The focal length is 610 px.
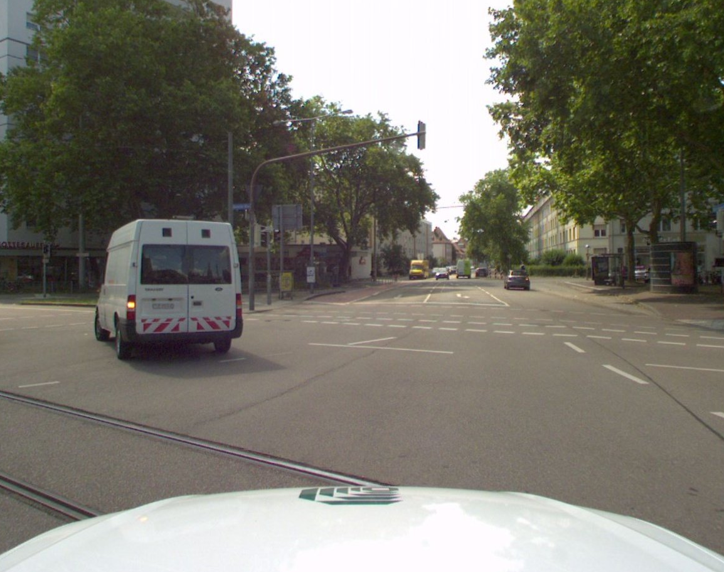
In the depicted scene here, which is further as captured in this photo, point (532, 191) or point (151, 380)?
point (532, 191)

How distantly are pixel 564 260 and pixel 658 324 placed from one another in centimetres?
6135

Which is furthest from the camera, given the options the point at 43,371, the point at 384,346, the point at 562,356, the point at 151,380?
the point at 384,346

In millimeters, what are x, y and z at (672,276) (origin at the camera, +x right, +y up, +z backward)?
(16566, 552, -33296)

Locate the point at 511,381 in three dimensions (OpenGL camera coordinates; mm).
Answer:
(1897, -1194, -7945)

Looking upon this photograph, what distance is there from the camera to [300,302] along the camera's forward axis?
26763mm

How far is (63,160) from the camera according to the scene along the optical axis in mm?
34657

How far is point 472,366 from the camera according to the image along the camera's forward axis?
9053 mm

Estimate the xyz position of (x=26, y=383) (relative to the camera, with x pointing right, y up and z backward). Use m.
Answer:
(-4.58, -1.31, -8.18)

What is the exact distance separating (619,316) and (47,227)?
37691 mm

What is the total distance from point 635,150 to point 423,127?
19.9 meters

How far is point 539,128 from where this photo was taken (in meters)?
31.5

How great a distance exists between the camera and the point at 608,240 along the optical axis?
255 ft

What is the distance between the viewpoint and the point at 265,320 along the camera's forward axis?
1731cm

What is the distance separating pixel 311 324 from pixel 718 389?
32.6ft

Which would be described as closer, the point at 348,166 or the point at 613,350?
the point at 613,350

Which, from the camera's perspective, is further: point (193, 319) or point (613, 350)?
point (613, 350)

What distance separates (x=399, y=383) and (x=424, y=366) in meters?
1.34

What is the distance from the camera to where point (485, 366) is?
29.6ft

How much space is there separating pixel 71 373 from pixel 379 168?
4893 cm

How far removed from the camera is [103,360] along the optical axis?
9.89 m

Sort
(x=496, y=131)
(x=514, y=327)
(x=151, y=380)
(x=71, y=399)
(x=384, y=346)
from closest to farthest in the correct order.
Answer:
(x=71, y=399) → (x=151, y=380) → (x=384, y=346) → (x=514, y=327) → (x=496, y=131)

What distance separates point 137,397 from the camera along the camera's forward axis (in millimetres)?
7176
